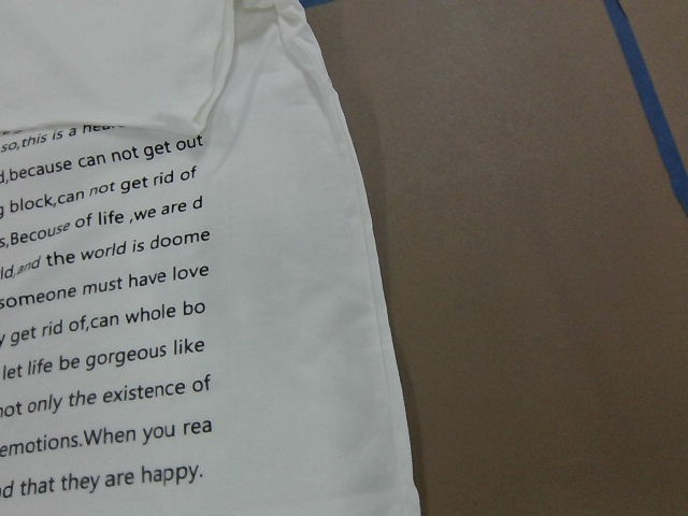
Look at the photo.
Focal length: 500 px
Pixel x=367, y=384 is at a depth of 26.2 centimetres.
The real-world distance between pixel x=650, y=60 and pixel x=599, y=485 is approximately 23.9 centimetres.
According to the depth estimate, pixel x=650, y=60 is 29.2 centimetres from the camera.
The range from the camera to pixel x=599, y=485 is 23.5 centimetres.
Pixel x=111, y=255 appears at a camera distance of 31.4 centimetres.
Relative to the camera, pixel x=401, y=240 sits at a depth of 28.6 centimetres.
